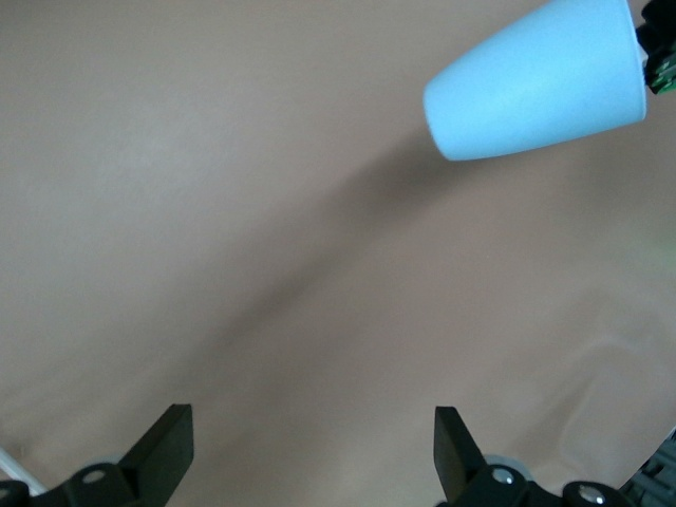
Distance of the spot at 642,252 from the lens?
68.4 cm

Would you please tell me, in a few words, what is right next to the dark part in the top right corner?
The light blue cup

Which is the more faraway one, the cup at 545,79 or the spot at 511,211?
The spot at 511,211

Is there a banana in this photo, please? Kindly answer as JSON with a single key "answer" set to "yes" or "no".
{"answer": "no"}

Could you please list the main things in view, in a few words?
Light blue cup, black gripper parts, pale surface

